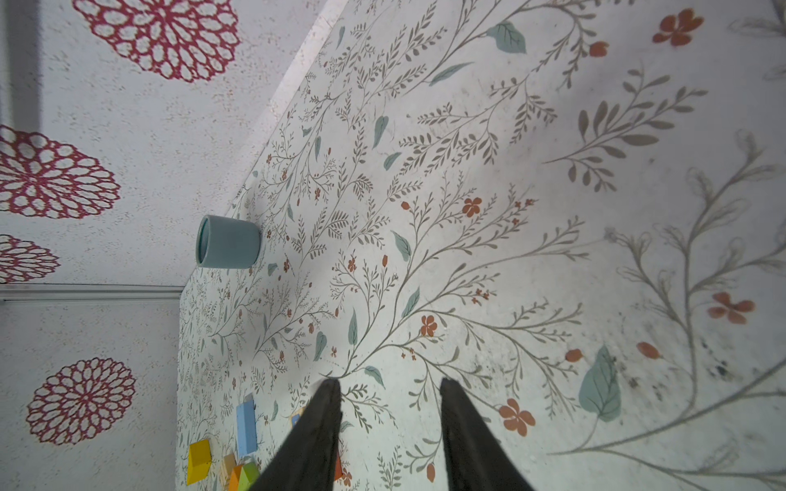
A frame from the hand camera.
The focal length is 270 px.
Gripper-to-blue block at (247, 422) alignment offset, please.
198mm to the left; 299mm down
How far do the fingertips need to slide left or right to match up with the grey-blue cup at (227, 237)?
240mm to the left
What forward distance along the gripper's axis separates the fingertips from the grey-blue cup at (227, 237)?
approximately 308mm
